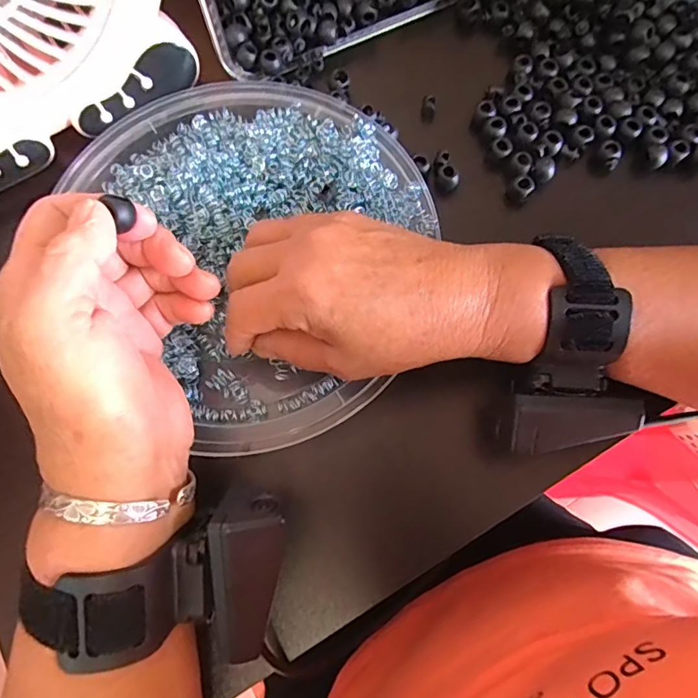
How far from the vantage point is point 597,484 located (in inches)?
24.53

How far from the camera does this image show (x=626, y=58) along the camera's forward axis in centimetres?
33.5

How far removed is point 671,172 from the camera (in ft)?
1.080

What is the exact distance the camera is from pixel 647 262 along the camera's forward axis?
23.4 cm

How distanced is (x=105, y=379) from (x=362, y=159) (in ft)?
0.687

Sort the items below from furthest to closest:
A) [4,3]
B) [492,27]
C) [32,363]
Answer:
[492,27] > [4,3] > [32,363]

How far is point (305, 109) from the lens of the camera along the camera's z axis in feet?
1.069

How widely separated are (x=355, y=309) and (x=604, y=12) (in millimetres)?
300

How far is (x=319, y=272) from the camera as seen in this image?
215mm

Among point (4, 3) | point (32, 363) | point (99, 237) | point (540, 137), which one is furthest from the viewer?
point (540, 137)

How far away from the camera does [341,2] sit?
34.6 cm

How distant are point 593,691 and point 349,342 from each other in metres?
0.164

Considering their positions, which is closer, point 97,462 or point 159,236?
point 97,462

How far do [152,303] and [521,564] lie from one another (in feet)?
0.938

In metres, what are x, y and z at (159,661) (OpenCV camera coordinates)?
(-0.074, 0.122, 0.195)

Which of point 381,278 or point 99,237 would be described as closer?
point 99,237

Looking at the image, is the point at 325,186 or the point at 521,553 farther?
the point at 521,553

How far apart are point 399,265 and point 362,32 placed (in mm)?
228

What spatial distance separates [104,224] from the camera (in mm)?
189

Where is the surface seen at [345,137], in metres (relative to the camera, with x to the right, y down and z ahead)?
(-0.002, -0.134, 0.314)

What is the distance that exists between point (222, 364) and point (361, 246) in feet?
0.372

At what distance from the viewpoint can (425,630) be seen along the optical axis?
0.310 m

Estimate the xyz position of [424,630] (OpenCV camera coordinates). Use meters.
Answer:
(0.047, 0.175, 0.309)
